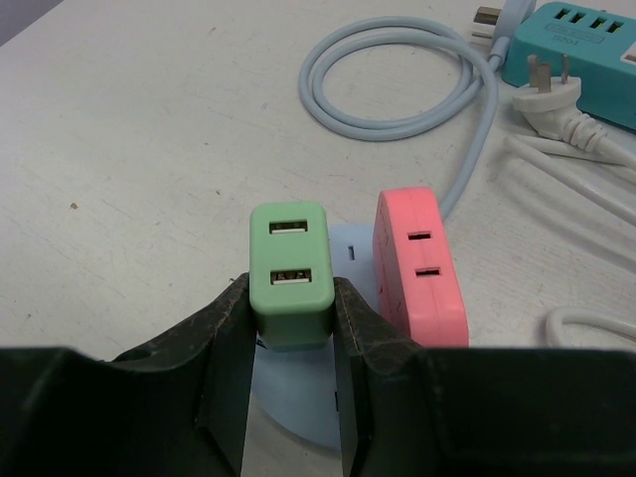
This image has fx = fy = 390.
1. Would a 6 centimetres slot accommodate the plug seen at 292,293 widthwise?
Yes.
